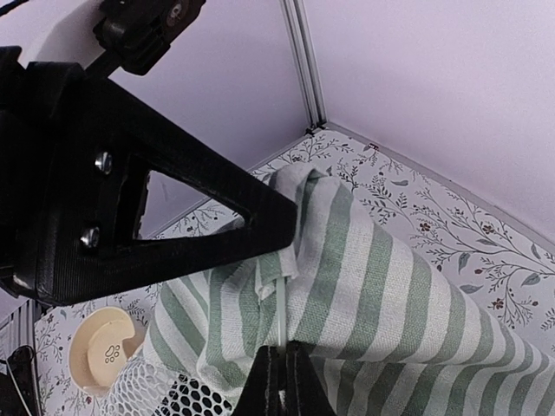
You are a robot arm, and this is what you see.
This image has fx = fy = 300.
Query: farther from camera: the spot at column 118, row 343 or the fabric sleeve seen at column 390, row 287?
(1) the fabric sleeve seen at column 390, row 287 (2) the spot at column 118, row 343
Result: 2
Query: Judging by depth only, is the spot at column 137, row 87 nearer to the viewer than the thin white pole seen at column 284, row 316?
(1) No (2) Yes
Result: 1
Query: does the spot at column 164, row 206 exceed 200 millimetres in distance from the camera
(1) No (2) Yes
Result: 2
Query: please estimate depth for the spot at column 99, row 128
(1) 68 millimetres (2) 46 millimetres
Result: 1
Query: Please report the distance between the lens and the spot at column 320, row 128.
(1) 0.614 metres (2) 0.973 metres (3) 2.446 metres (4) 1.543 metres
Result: 1
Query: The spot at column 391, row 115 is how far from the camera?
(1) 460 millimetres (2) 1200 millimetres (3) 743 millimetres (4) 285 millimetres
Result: 1
